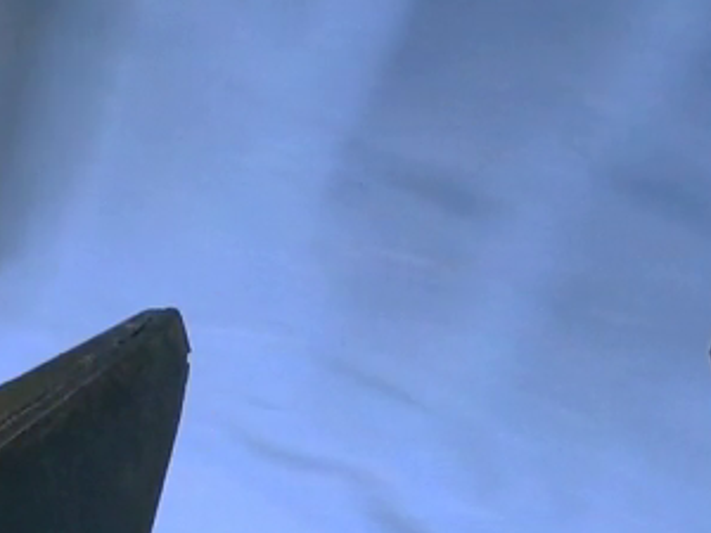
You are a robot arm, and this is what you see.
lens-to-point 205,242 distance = 0.220 m
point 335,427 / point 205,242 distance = 0.056 m
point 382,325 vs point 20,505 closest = point 20,505
